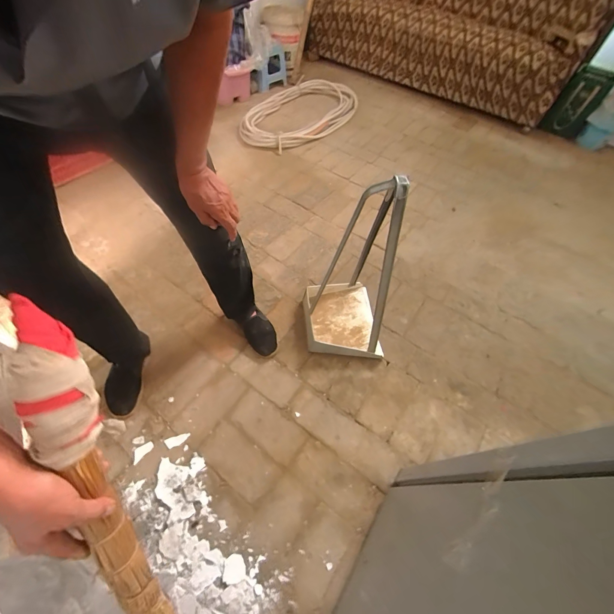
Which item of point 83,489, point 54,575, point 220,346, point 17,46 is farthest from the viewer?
point 220,346

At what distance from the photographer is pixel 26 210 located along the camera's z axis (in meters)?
0.487

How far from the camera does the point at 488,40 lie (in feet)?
6.063

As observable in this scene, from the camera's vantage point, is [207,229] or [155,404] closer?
[207,229]

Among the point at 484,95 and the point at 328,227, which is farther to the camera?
the point at 484,95

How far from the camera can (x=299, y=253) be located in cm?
125.9

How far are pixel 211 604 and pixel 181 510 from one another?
0.680ft

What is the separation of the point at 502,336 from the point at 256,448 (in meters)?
1.032

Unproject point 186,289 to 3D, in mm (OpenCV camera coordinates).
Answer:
(-486, -70, 1136)

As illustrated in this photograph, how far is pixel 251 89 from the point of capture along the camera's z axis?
80.42 inches

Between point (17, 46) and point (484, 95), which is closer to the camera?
point (17, 46)

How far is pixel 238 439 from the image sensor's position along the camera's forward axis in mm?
845

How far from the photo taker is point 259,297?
1121 millimetres

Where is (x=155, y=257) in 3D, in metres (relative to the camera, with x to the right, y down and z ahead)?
(-0.655, -0.215, 1.223)

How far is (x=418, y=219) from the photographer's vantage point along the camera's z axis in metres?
1.483

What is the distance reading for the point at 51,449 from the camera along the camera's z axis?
301 millimetres

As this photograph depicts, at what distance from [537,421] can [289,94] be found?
2.447m

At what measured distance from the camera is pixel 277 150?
1.672 metres

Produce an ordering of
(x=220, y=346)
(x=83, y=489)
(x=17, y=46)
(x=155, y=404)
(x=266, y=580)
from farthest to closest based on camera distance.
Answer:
1. (x=220, y=346)
2. (x=155, y=404)
3. (x=266, y=580)
4. (x=83, y=489)
5. (x=17, y=46)

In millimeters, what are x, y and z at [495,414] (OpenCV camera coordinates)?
(619, 351, 928)

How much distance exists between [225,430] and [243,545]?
0.923ft

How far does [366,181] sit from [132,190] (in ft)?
4.056

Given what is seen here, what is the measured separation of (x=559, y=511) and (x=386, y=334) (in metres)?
0.784
